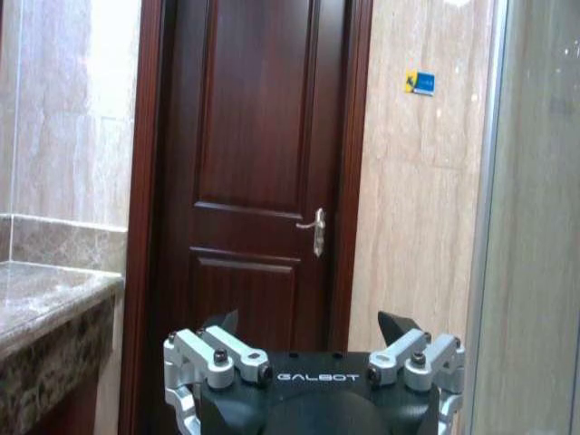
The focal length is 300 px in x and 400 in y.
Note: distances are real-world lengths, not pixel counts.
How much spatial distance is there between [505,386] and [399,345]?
4.471ft

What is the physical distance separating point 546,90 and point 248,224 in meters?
1.242

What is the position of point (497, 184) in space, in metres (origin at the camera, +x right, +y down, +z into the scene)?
(0.777, -0.105, 1.140)

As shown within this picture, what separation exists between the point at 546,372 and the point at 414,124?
90.6 centimetres

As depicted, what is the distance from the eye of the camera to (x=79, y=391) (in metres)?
0.928

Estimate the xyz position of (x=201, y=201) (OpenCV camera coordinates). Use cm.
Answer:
(-37.5, -5.5, 114.3)

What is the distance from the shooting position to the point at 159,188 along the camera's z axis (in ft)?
3.573

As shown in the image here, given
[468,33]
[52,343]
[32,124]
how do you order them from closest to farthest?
[52,343] → [32,124] → [468,33]

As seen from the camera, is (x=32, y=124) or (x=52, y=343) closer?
(x=52, y=343)

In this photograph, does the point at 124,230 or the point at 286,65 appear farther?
the point at 286,65

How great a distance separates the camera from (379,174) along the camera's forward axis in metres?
1.123

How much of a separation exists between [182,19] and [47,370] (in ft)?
3.154

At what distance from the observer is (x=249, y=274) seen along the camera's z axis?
1171mm

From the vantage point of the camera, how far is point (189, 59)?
1.125 metres

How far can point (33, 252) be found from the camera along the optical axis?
992 mm

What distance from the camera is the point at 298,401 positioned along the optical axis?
11.2 centimetres

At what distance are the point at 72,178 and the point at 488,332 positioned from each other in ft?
5.271

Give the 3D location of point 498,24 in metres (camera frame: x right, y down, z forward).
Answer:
(0.782, -0.570, 1.138)

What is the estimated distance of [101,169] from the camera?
3.376ft

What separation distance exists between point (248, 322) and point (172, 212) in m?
0.441

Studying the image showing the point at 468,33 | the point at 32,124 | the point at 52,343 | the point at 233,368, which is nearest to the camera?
the point at 233,368

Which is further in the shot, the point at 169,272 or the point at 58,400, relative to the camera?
the point at 169,272

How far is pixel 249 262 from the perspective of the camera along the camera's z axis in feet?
3.840
